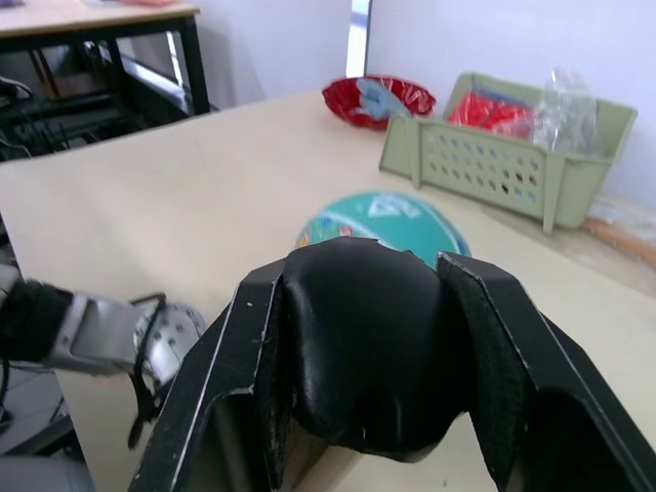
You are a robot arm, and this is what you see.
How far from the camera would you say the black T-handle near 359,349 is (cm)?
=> 6.9 centimeters
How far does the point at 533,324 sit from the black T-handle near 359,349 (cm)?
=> 2.9 centimeters
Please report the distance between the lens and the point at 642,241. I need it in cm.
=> 52.9 centimeters
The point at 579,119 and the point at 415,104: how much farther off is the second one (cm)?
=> 30.9 centimeters
